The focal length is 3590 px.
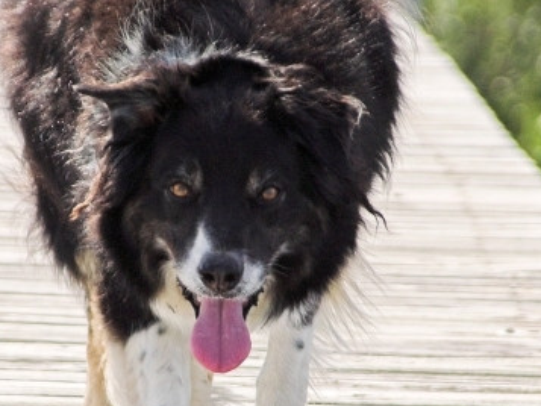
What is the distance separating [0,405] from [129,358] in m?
1.26

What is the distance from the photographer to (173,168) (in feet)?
24.9

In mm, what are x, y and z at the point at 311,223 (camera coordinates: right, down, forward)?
(90, 45, 7887)

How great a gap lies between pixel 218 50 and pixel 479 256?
4.31 metres

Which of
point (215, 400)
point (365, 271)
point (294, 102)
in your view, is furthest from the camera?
point (365, 271)

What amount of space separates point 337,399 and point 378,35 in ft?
4.65

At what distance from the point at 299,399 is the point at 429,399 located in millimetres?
1317

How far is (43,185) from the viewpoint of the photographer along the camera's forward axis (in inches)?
362

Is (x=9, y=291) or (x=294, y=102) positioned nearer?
(x=294, y=102)

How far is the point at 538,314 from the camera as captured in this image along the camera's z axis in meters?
11.0

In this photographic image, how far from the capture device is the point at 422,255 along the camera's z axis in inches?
477

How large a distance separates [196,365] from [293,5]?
888 millimetres

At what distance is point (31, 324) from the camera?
10.6 meters

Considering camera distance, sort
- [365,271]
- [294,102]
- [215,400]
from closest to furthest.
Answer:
[294,102], [215,400], [365,271]

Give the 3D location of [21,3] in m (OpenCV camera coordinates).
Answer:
(-0.66, -0.53, 9.53)

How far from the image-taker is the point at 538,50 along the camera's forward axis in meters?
19.8

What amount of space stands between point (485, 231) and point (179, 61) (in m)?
4.98

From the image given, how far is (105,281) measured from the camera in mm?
8219

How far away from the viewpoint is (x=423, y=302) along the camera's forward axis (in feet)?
36.8

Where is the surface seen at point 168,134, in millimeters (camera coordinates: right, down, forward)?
(-216, -147, 7644)

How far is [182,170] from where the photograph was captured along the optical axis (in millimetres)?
7558

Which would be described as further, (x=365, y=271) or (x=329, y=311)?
(x=365, y=271)

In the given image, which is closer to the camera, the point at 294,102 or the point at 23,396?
the point at 294,102
